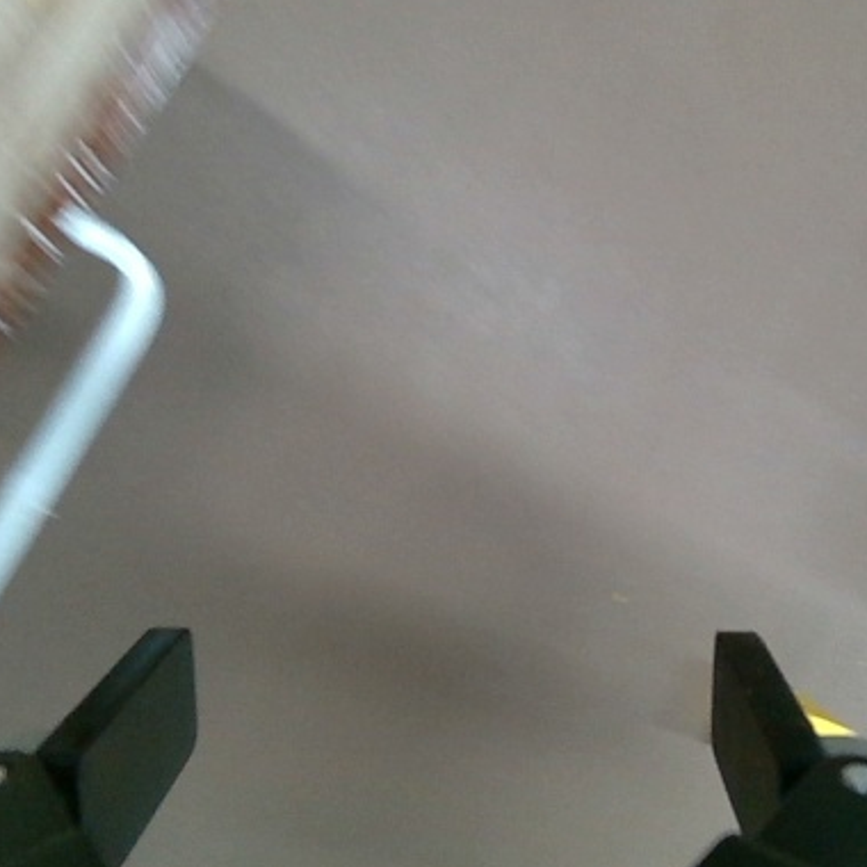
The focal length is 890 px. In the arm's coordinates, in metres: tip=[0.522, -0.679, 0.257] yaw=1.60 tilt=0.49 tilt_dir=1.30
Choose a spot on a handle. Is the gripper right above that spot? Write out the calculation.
Handle: at (37, 477)
Spot straight below the gripper: (218, 368)
Gap right in the picture ≈ -0.077 m
Gap up in the picture ≈ -0.038 m
Picture right, in the arm's axes = (cos(yaw), sin(yaw)) = (cos(1.60), sin(1.60)) = (-0.029, 1.000)
Picture up, in the arm's axes = (-sin(yaw), cos(yaw)) = (-1.000, -0.029)
Move = gap right × picture right + gap up × picture up = -0.077 × (-0.029, 1.000) + (-0.038) × (-1.000, -0.029) = (0.040, -0.076) m
Target = tip + move = (0.522, -0.679) + (0.040, -0.076) = (0.562, -0.755) m
Distance to move = √(0.040² + (-0.076)²) = 0.086 m
Lined up (within 0.02 m)? 0.086 ≥ 0.02, so no
